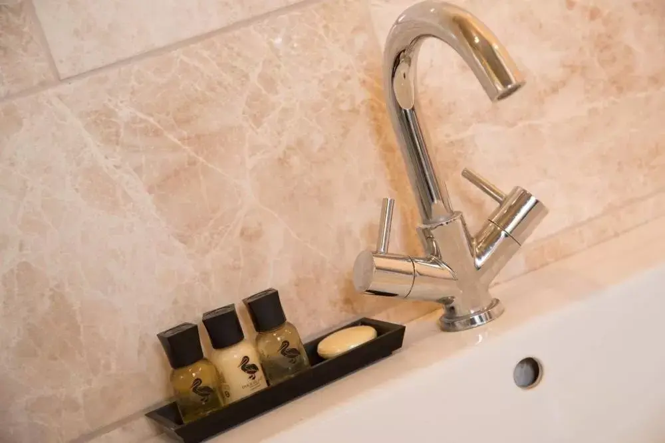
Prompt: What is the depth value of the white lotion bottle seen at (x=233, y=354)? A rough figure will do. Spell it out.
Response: seventy-two centimetres

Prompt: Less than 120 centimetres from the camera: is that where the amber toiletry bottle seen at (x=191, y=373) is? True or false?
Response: true

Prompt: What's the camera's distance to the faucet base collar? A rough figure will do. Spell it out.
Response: seventy-seven centimetres

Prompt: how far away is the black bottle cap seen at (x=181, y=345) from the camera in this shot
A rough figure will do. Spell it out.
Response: seventy centimetres

